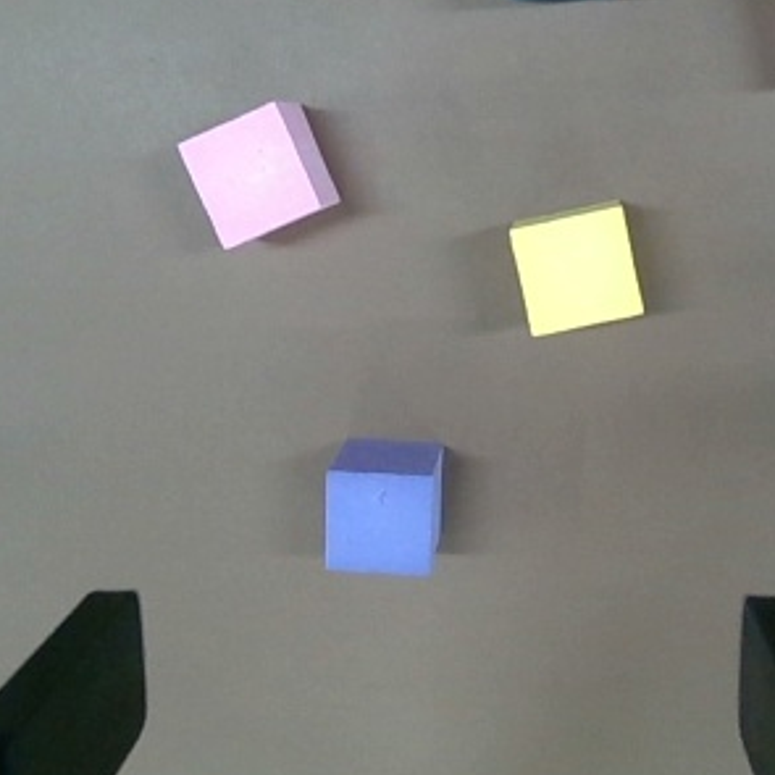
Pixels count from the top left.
Edge to edge, the purple cube at (382, 482) spans 64 millimetres.
Edge to edge, the yellow block at (576, 258) spans 61 millimetres.
Taking depth into account, the purple cube at (382, 482) and the yellow block at (576, 258) are 166 millimetres apart.
